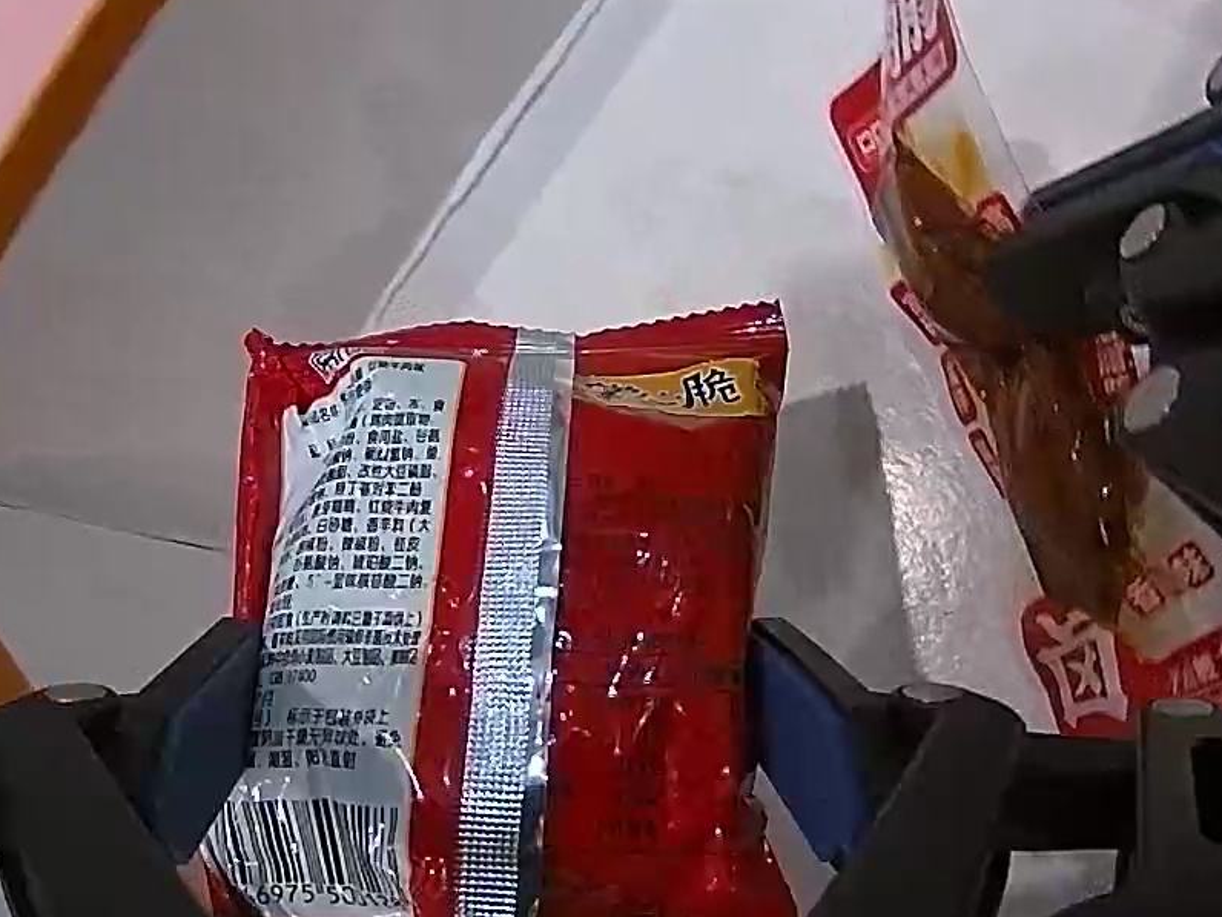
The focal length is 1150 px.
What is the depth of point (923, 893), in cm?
6.8
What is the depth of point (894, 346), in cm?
22.0
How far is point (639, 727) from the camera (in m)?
0.128
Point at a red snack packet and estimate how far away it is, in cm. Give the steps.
Pixel: (495, 541)
Edges: (264, 646), (745, 639)
Size in the image = sqrt((745 - 264)^2 + (646 - 639)^2) = 481 px
Physical size: about 5.8 cm
Depth = focal length * physical size / size in the image = 1150 * 5.8 / 481 = 13.9 cm
